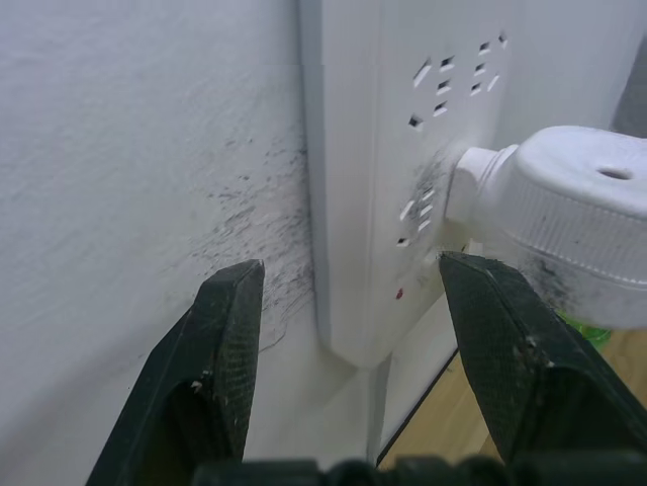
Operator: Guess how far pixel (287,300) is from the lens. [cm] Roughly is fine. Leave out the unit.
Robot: 14
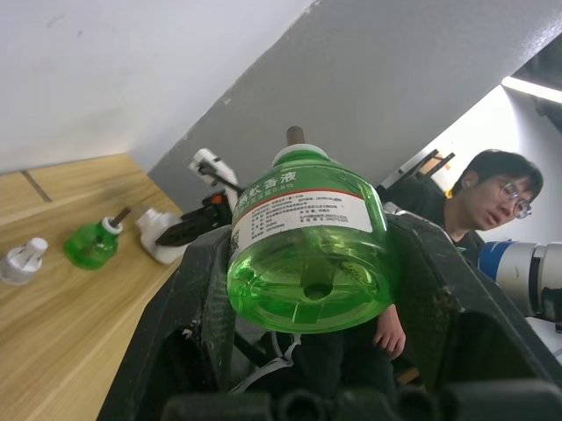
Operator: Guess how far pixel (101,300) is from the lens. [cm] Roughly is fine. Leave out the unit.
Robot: 39
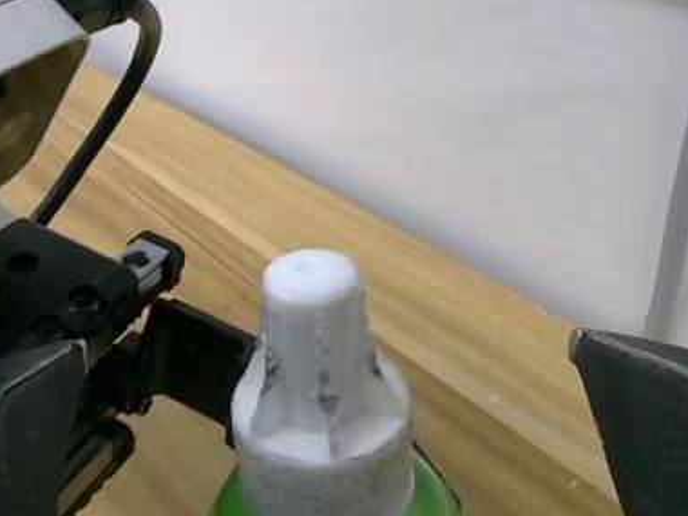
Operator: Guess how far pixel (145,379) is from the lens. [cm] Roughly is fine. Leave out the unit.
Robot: 17
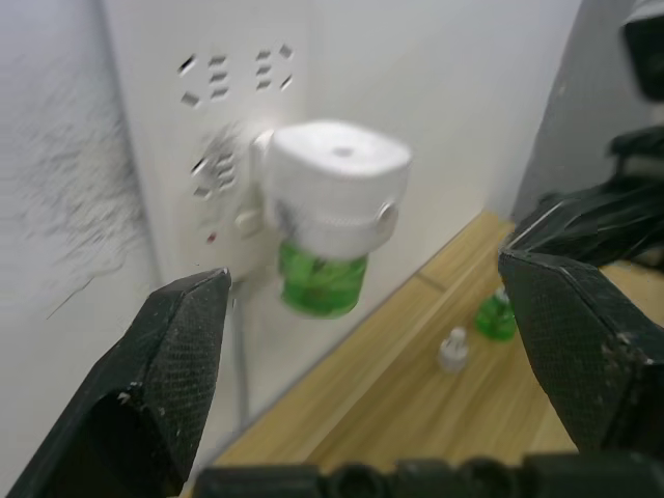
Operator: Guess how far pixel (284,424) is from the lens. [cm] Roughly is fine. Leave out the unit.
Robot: 36
